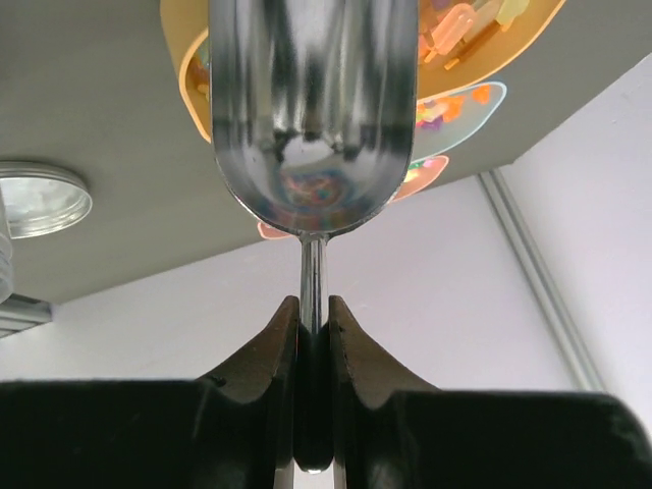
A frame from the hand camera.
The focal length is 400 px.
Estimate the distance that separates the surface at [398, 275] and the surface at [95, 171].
18.8 inches.
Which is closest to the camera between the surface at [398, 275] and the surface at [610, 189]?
The surface at [610, 189].
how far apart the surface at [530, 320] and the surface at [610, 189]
9.6 inches.
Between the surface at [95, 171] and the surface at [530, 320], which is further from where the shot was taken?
The surface at [530, 320].
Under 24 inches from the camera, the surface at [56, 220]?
Yes.
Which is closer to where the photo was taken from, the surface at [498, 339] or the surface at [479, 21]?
The surface at [479, 21].
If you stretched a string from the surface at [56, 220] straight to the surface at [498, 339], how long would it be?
24.4 inches.
